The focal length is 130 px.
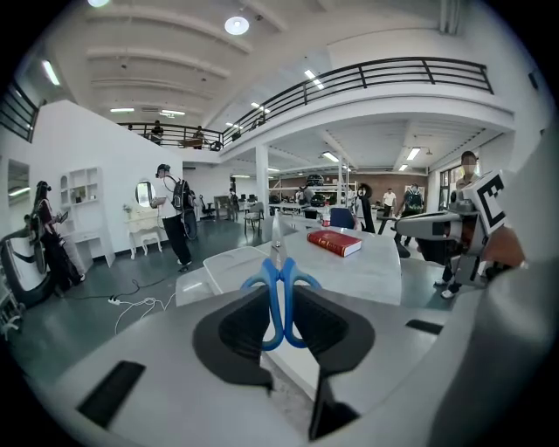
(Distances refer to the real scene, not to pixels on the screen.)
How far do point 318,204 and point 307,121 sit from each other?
5.675 ft

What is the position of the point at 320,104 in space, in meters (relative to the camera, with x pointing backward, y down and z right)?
(-1.881, -2.190, 0.743)

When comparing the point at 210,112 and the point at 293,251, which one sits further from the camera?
the point at 210,112

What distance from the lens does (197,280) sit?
0.426 meters

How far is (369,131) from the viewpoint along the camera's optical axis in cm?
257.5

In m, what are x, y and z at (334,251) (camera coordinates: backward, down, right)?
(-0.641, 0.143, 0.275)

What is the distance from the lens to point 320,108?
1.924 metres

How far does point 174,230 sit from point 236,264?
200.8 cm

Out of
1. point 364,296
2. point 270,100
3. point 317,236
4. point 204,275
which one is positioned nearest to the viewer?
point 364,296

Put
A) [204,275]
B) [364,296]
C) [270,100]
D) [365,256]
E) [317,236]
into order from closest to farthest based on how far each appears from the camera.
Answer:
[364,296]
[204,275]
[365,256]
[317,236]
[270,100]

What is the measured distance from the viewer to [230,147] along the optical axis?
13.040 feet

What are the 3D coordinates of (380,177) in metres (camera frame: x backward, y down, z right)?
(-5.096, -2.118, 4.635)

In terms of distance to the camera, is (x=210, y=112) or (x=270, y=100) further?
(x=210, y=112)

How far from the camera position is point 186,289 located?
1.220ft

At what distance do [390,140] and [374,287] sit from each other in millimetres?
4467

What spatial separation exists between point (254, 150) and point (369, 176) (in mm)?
5311

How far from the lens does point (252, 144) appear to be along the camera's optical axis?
3.363 meters

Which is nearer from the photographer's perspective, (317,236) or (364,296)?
(364,296)

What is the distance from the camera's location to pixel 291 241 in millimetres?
840

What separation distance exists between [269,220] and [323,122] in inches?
86.12

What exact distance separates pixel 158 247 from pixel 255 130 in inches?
144.89

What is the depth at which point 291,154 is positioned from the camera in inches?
188.47

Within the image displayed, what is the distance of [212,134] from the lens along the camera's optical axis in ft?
15.440
